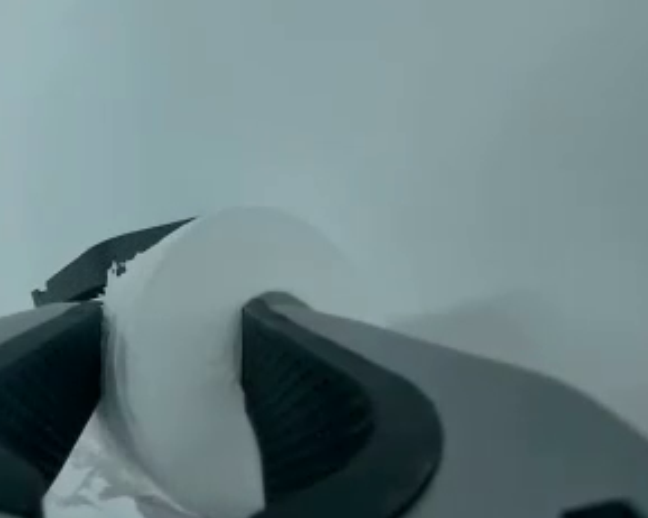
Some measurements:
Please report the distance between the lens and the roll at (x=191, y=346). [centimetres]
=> 9.9 centimetres.
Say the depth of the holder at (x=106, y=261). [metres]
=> 0.168 metres.
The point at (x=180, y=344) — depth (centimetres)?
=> 9.7 centimetres.
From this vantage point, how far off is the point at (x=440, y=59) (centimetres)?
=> 15.5 centimetres.
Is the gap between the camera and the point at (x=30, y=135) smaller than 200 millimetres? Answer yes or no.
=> No.
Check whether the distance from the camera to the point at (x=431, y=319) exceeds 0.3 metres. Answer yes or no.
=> No.
